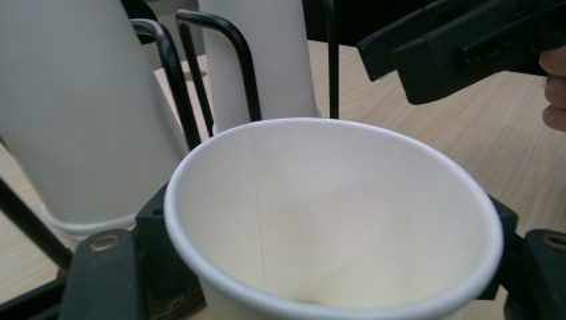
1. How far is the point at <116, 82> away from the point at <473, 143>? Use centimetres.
27.7
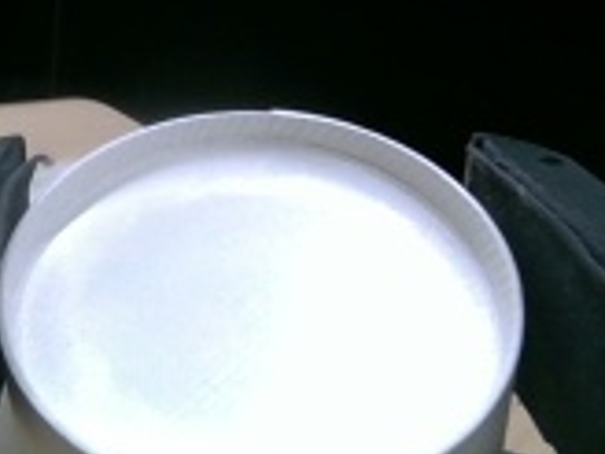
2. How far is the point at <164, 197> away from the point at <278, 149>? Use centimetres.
1.6
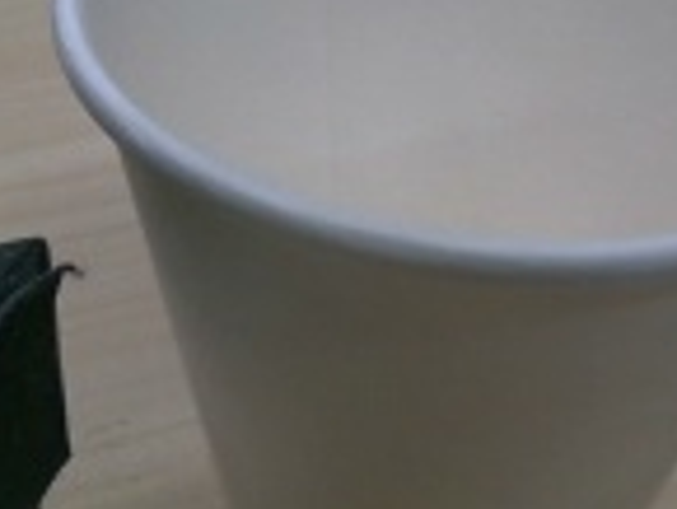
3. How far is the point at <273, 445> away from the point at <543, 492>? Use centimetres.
2.5
